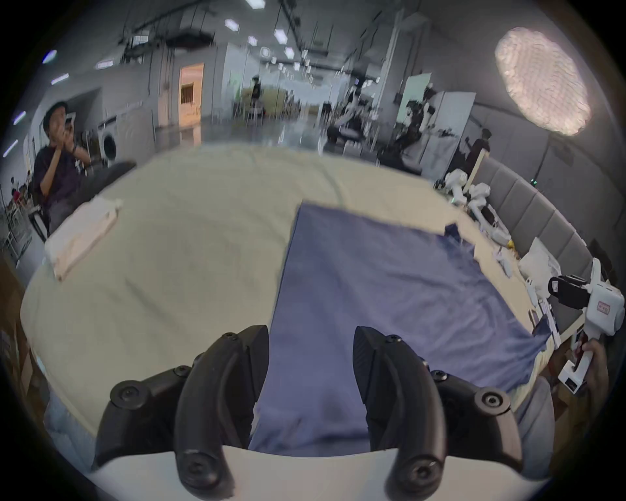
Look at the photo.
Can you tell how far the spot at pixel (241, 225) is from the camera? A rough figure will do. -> ~36 cm
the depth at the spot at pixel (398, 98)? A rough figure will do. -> ~374 cm
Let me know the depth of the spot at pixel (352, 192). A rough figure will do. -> ~57 cm
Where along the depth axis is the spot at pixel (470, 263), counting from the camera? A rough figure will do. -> ~41 cm
